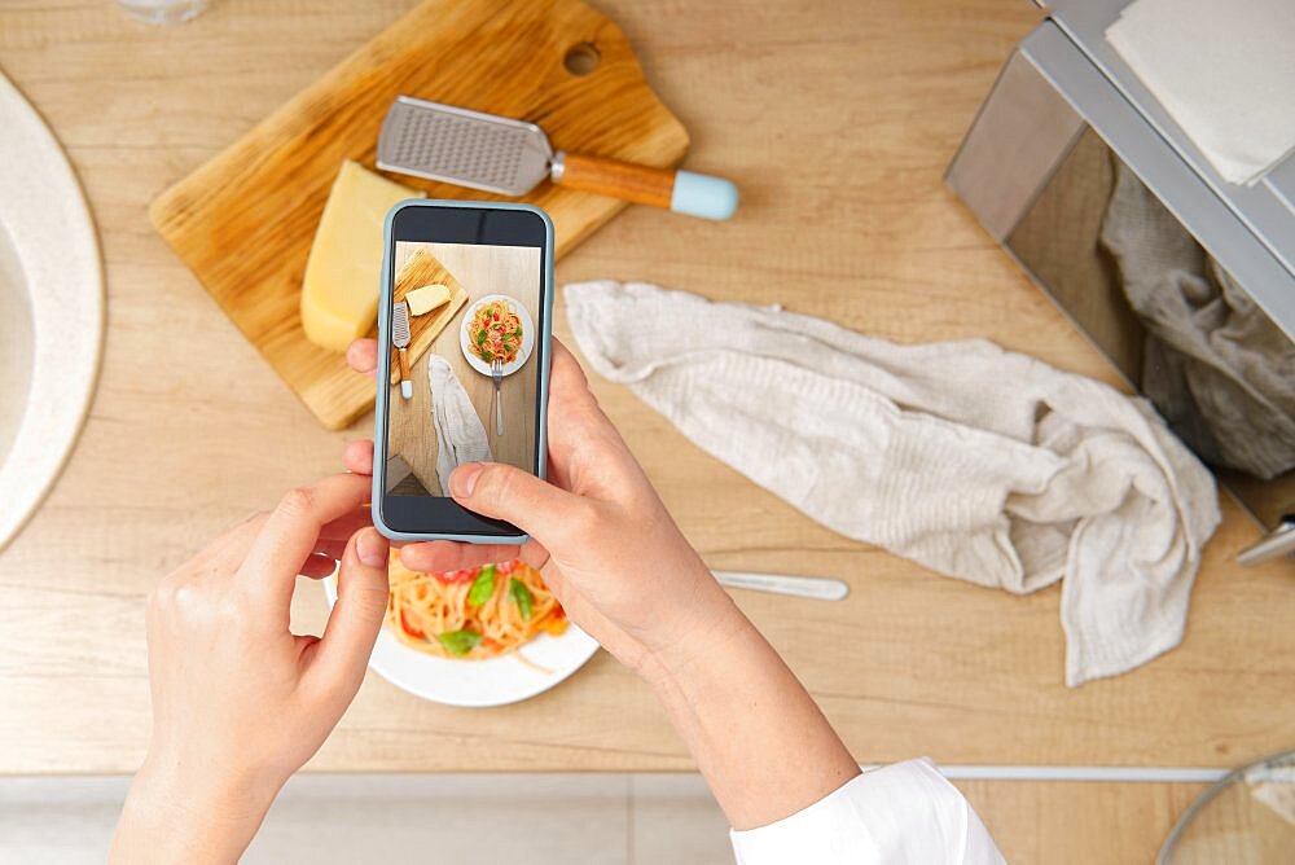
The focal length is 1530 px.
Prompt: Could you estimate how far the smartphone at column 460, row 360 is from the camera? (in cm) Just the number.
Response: 71.7

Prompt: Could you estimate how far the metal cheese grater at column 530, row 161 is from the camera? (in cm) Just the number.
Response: 91.9

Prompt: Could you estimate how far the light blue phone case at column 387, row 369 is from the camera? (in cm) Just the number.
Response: 71.5

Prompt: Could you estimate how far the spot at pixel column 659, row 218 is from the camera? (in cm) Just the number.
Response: 95.6

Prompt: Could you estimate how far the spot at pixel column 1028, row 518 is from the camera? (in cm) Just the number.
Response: 91.8

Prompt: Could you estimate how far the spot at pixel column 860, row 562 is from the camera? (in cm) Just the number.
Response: 91.8

